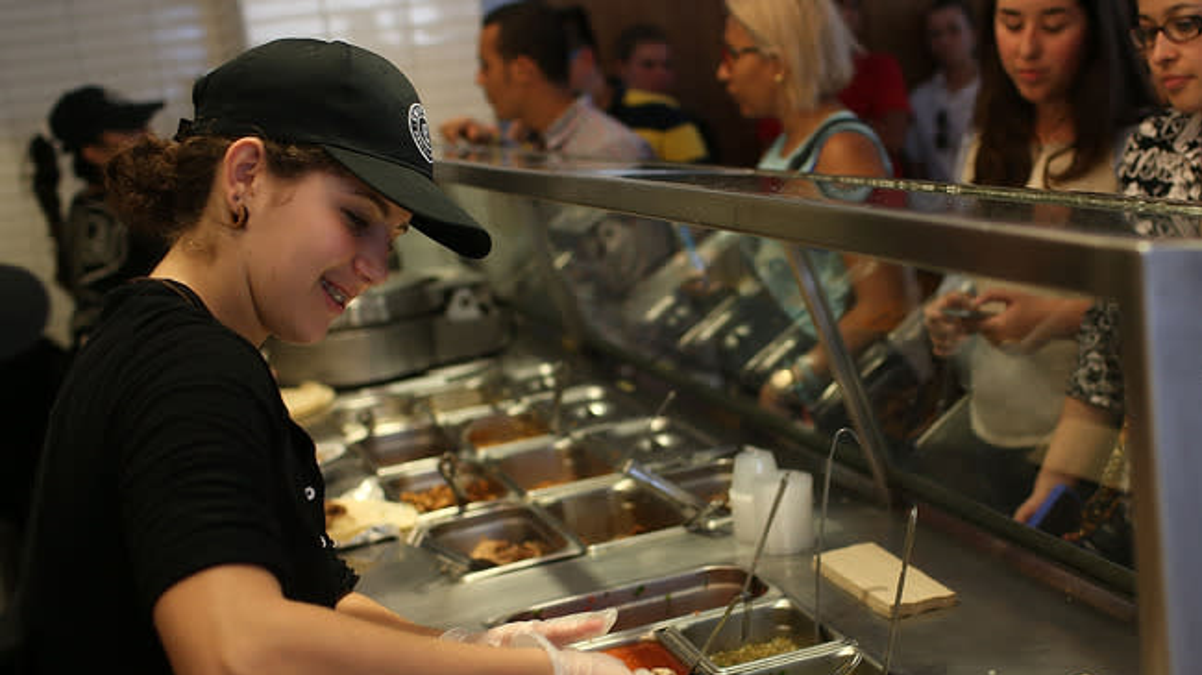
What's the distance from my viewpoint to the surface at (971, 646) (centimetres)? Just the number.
189.2
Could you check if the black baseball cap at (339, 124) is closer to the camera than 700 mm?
no
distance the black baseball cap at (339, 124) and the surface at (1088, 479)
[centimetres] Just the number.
91.9
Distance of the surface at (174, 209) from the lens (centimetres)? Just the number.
149.9
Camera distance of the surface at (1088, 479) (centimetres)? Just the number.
194.8
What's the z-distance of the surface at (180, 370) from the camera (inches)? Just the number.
52.5
